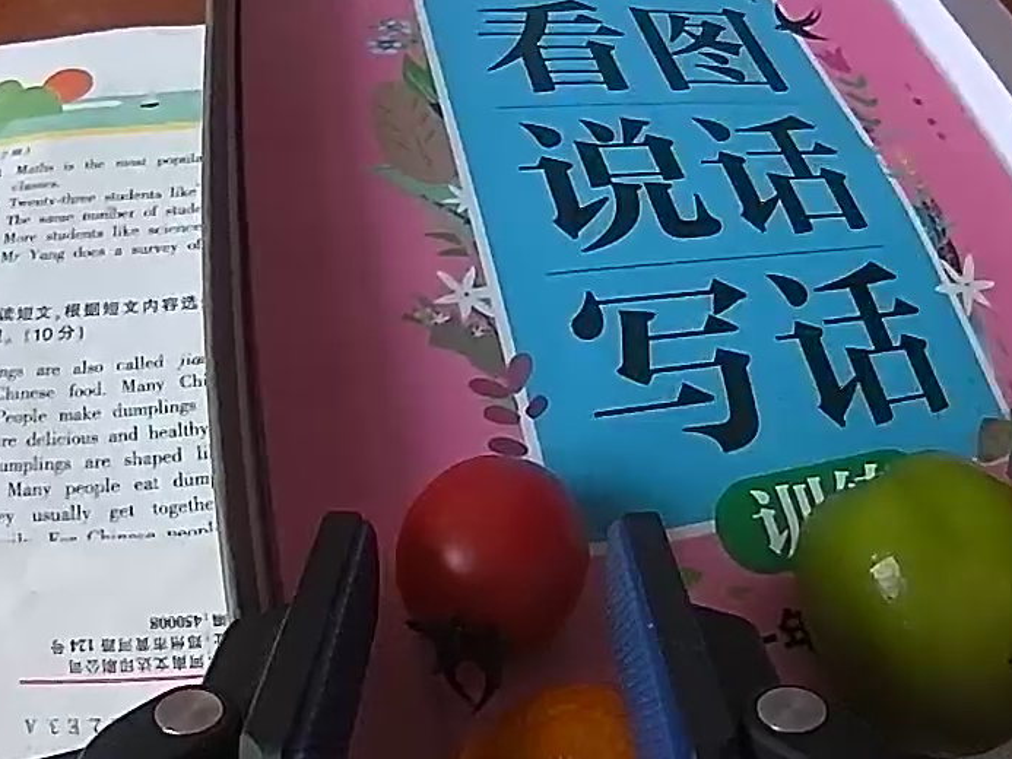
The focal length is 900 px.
**Question:** Measured side to side, is the cherry tomato near (489, 546) larger than 5 centimetres?
**Answer:** No

**Question:** Quick check: how far is the tray near (936, 263) from the cherry tomato near (489, 546)? Tell me briefly.
**Answer:** About 14.6 centimetres, straight-line.

**Question:** Who's closer to the camera, the cherry tomato near (489, 546) or the tray near (936, 263)? Tell me briefly.
**Answer:** That would be the cherry tomato.

